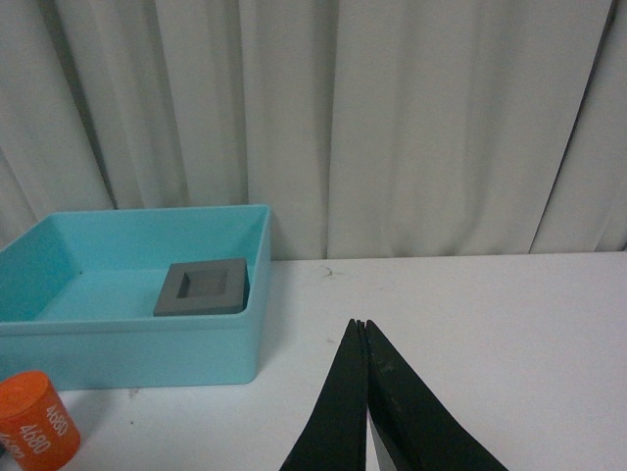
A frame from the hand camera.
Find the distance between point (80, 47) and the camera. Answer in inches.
Roughly 18 inches from the viewpoint.

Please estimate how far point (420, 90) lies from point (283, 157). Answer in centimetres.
My estimate is 19 centimetres.

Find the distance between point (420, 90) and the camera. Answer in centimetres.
Depth: 48 centimetres.

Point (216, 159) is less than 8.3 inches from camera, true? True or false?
False.

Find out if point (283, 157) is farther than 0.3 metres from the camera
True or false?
True.

